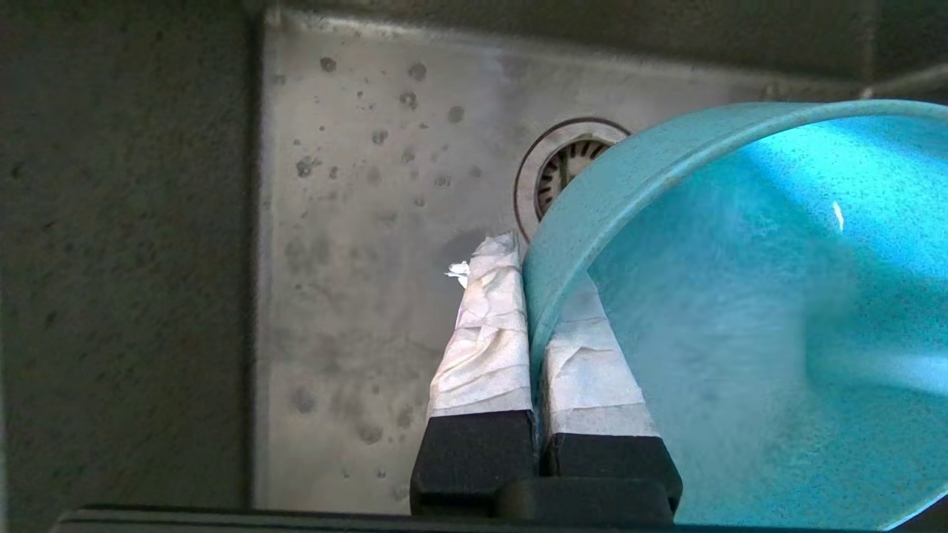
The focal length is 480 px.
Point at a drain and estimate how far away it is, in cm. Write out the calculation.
Location: (574, 143)
Opposite edges: (514, 209), (598, 120)
Apparent size = sqrt((598 - 514)^2 + (209 - 120)^2) = 122 px
Physical size: about 9.6 cm
Depth = focal length * physical size / apparent size = 480 * 9.6 / 122 = 37.8 cm
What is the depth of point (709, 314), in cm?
18.0
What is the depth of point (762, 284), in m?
0.18
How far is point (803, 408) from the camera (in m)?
0.17
